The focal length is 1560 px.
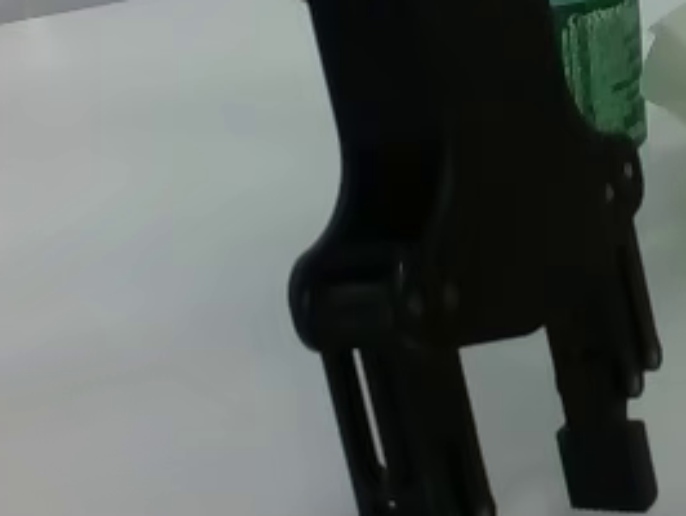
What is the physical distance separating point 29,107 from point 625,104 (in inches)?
12.56

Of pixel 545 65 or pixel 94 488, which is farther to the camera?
pixel 94 488

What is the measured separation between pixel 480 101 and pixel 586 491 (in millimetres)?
113

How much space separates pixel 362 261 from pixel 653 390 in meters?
0.163

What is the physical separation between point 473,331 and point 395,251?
0.020 meters

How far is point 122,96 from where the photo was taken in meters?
0.701

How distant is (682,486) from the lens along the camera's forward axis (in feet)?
1.213

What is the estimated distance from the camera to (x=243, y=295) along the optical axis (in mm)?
500

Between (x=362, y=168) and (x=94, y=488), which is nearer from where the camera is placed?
(x=362, y=168)

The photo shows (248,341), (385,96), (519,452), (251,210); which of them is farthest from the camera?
(251,210)

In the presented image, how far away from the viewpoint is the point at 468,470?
11.14 inches

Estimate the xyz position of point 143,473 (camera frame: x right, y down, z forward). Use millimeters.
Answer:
(-50, 54, 413)

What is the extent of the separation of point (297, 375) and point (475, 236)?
18.3 centimetres

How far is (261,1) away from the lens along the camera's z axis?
819 millimetres

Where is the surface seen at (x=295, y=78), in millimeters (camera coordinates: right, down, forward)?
(-21, -79, 694)

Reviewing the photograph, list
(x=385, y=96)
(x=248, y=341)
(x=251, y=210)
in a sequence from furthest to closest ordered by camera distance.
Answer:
(x=251, y=210)
(x=248, y=341)
(x=385, y=96)

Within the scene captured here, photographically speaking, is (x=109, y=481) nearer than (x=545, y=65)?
No

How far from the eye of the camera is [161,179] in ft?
1.975

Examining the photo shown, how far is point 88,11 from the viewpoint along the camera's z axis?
837mm

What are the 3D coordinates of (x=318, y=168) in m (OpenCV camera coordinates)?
(-0.009, -0.034, 0.593)

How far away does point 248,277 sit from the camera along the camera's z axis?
512mm

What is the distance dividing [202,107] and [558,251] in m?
0.409

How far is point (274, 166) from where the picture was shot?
0.598m
